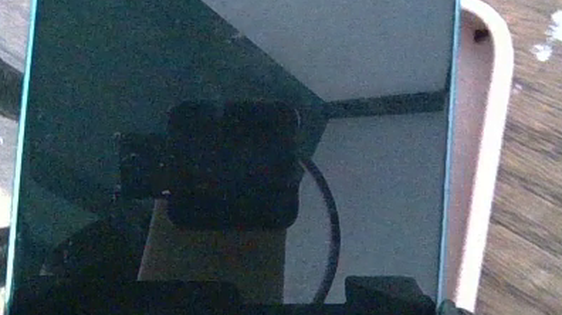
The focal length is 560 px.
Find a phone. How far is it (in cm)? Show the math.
Location: (229, 229)
Opposite edges: (18, 174), (446, 198)
Size in the image = √((446 - 18)² + (198 - 174)²) = 429 px
Real size ≈ 7.0 cm
Distance = focal length · real size / size in the image = 560 · 7.0 / 429 = 9.1 cm
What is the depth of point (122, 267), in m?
0.089
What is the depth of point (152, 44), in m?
0.090
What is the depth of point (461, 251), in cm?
12.1
